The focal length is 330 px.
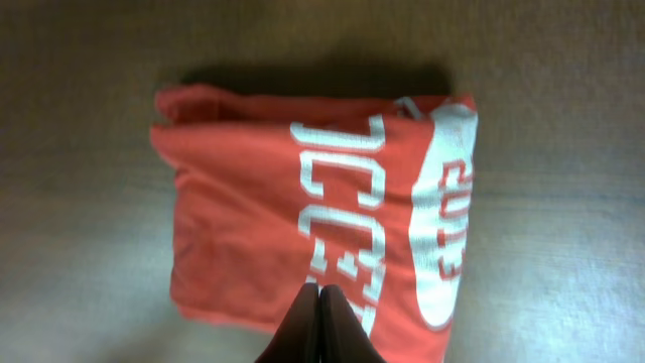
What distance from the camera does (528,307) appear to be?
0.22 m

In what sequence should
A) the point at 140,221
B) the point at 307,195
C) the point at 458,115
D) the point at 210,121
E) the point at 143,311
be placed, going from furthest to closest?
the point at 143,311 → the point at 140,221 → the point at 210,121 → the point at 307,195 → the point at 458,115

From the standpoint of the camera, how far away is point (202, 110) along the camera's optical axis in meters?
0.23

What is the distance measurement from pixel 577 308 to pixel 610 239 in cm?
5.1

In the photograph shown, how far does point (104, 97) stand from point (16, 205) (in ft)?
0.64

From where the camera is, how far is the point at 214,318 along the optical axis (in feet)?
0.85

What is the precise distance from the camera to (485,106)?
20.1cm

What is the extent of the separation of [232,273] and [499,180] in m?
0.20

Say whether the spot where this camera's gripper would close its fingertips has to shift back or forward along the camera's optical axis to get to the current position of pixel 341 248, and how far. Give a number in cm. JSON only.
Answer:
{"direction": "forward", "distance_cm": 11.0}

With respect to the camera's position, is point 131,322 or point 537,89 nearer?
point 537,89

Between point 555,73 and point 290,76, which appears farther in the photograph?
point 290,76

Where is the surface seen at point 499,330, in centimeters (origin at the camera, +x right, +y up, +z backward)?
(13.0, -10.8, -23.4)

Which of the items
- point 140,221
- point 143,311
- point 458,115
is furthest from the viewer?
point 143,311

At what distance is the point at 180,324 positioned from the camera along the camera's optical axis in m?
0.33

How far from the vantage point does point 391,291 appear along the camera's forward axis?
7.84 inches

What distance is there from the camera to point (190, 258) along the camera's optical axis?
255 millimetres

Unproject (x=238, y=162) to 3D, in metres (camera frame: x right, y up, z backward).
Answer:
(-0.053, 0.011, -0.214)

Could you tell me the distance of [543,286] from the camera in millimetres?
218

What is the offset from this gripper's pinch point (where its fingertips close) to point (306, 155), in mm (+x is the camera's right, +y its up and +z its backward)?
(-7, 49, -101)

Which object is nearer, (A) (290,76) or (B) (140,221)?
(A) (290,76)

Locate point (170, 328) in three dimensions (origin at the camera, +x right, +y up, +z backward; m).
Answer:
(-0.155, -0.154, -0.338)

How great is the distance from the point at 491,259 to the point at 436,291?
0.188 ft

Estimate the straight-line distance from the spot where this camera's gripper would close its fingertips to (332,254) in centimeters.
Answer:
11.5

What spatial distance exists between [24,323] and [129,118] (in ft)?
1.13

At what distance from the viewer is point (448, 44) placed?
0.651ft

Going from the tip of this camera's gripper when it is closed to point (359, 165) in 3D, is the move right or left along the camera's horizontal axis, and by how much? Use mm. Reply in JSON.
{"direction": "right", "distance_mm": 23}

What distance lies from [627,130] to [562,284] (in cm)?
10.3
